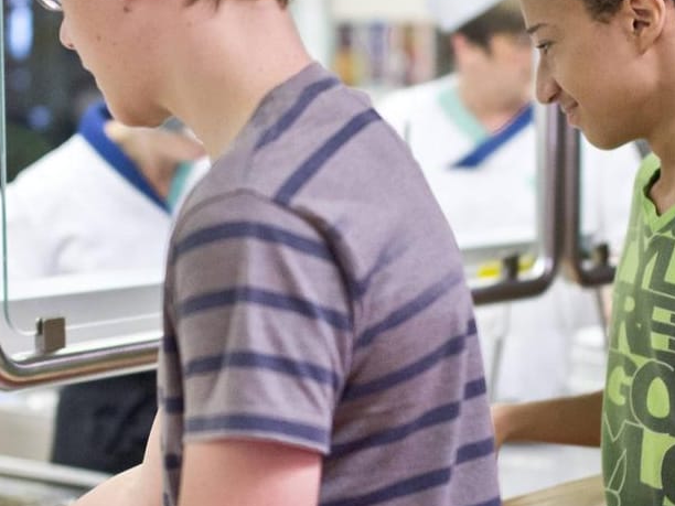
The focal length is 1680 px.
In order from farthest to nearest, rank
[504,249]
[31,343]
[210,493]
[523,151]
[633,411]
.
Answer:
[523,151] → [504,249] → [31,343] → [633,411] → [210,493]

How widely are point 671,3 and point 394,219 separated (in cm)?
66

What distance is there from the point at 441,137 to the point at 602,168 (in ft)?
2.23

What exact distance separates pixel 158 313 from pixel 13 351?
250 millimetres

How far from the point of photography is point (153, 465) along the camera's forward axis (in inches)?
47.0

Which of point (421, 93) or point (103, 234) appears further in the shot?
point (421, 93)

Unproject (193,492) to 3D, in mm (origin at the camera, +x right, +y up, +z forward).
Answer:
(-72, -119, 837)

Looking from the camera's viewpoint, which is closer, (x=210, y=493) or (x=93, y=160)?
(x=210, y=493)

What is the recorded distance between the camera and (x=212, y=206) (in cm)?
85

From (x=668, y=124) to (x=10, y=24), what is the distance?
322 cm

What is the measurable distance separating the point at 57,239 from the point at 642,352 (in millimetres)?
1690

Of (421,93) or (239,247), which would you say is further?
(421,93)

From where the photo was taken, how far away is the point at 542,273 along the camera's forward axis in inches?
105

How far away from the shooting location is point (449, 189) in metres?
3.47

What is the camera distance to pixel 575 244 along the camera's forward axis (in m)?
2.71

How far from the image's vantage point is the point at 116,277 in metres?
2.04

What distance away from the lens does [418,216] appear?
905 millimetres

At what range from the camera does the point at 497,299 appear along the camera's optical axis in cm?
251

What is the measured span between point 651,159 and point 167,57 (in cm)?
80

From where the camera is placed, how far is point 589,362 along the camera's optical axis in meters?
3.24

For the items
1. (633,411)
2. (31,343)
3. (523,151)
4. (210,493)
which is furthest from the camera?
(523,151)

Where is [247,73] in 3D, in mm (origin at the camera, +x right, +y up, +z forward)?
(-49, 98, 918)

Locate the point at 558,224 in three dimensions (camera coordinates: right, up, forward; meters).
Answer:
(0.35, 0.05, 2.69)
